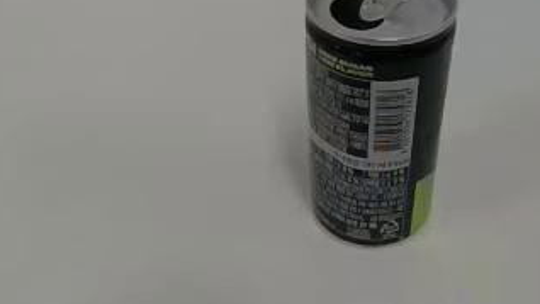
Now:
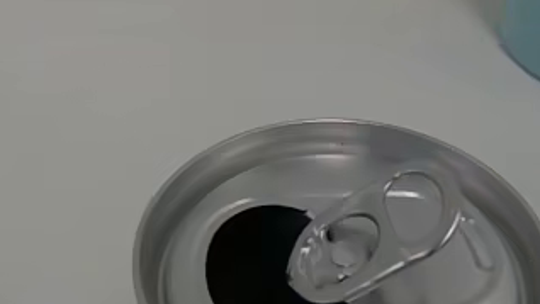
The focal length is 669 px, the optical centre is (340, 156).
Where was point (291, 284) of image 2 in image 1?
[361, 17]
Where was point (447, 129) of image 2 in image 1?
hidden
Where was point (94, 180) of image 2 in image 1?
[200, 48]
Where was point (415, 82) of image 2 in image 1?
out of view
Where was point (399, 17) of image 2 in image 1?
out of view
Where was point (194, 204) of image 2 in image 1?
out of view
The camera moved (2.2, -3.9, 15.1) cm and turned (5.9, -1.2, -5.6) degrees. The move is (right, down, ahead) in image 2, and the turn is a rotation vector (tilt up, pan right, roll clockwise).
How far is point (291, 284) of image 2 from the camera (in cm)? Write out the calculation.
Match in image 1: (361, 17)
Lens distortion: small
With the camera's turn undone = (361, 17) rotated by (-5.9, 1.2, 5.6) degrees = (385, 91)
Disparity in y = 91 - 284 = -193 px
Pixels from centre = 91 - 156 = -65 px
Depth = (focal length * move down - pixels from centre * move ahead) / disparity = (669 * (-3.9) - (-65) * 15.1) / (-193) = (-2609.1 - (-981.5)) / (-193) = -1627.6 / (-193) = 8.4 cm
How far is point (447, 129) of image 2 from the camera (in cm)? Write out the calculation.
Match in image 1: hidden, so can't triangulate
Depth ≈ 28.7 cm
